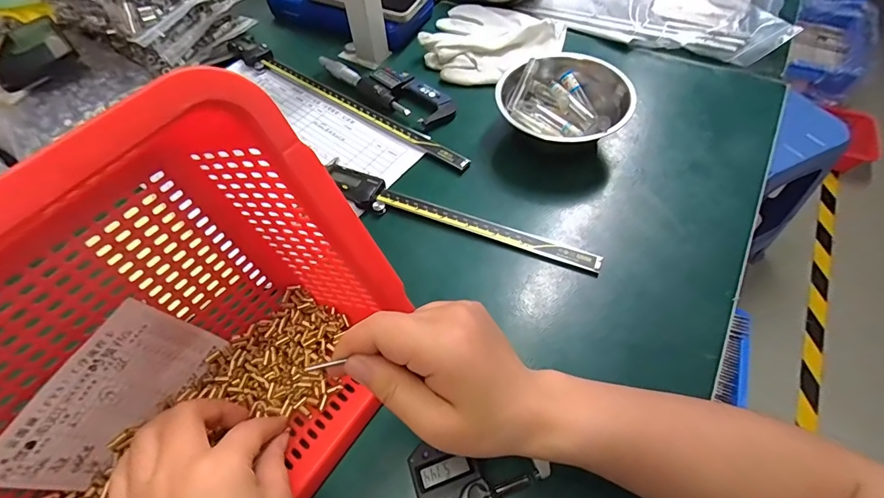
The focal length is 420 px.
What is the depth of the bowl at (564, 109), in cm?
42.4
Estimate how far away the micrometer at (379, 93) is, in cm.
48.7
